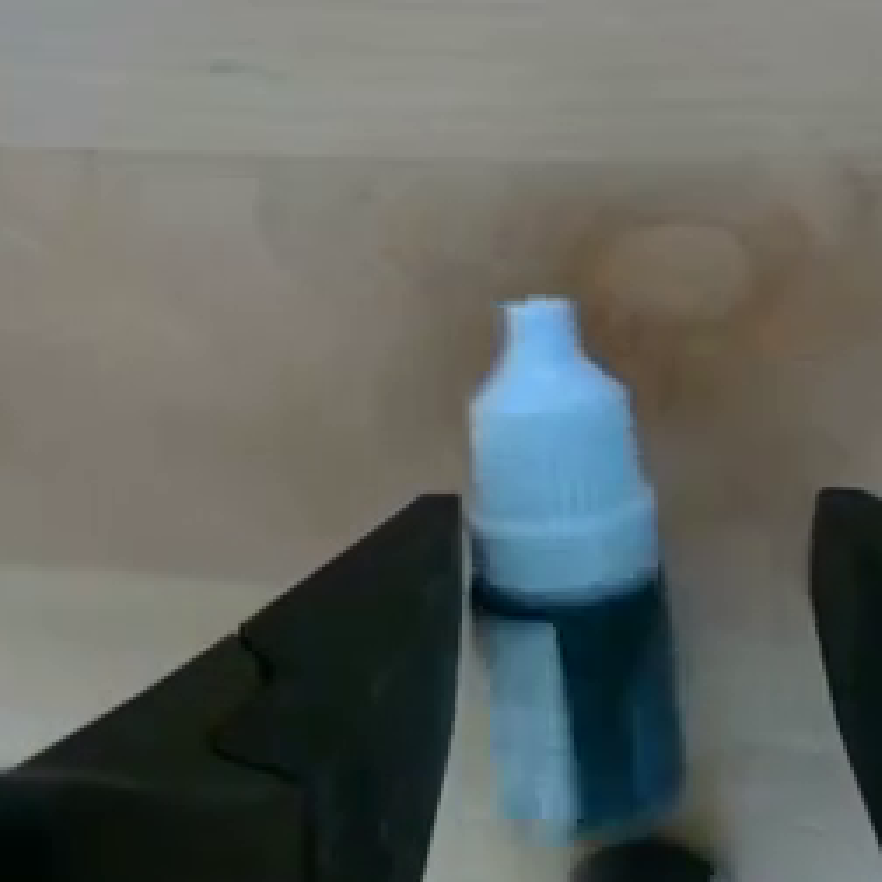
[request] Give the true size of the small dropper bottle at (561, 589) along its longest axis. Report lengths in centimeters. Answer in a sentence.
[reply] The actual length of the small dropper bottle at (561, 589) is close to 5 centimeters.
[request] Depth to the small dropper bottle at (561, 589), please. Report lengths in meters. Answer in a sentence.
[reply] The small dropper bottle at (561, 589) is at a depth of 0.09 meters.
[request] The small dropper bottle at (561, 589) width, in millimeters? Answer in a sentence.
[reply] A grasp on the small dropper bottle at (561, 589) requires a jaw opening of about 15 millimeters.
